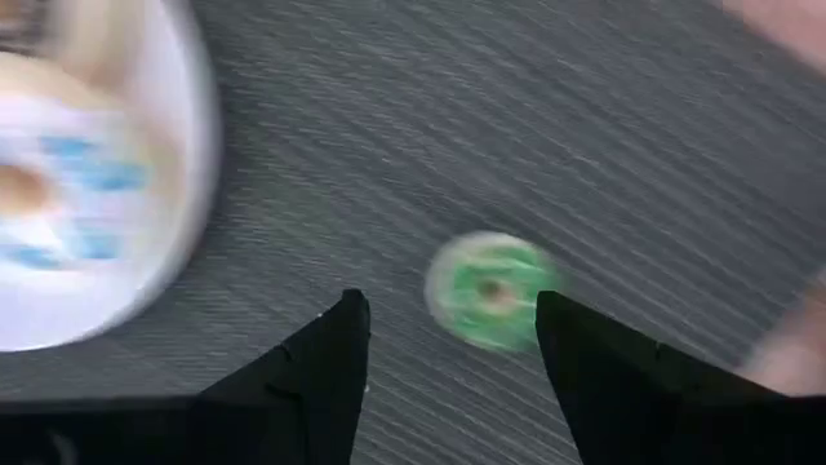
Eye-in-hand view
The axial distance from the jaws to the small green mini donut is 6.0 cm.
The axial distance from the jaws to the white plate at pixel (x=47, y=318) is 6.2 cm.
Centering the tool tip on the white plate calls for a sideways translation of 17.1 cm to the left.
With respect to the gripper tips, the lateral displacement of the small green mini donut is 2.1 cm to the right.
